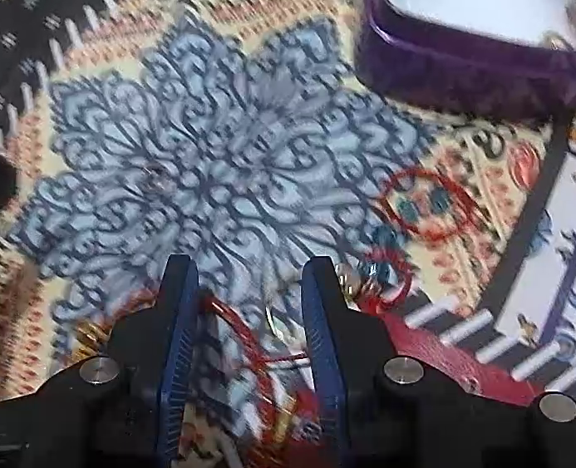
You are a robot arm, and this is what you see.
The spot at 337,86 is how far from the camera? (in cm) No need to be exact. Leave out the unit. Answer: 16
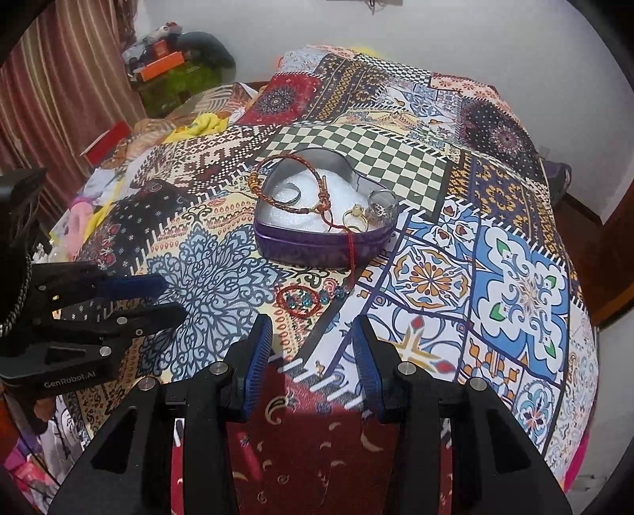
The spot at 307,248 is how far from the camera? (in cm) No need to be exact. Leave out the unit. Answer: 15
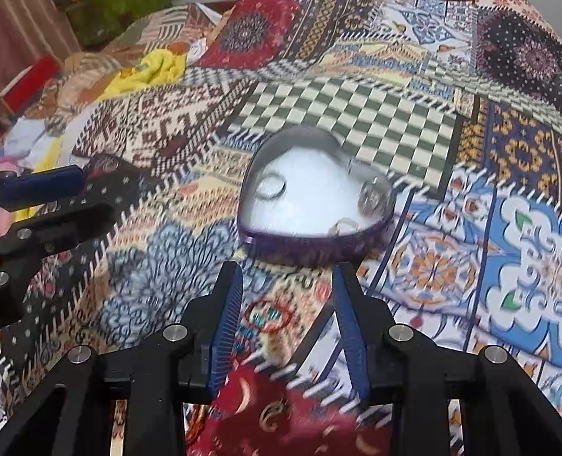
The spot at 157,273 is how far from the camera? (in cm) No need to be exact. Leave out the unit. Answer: 22
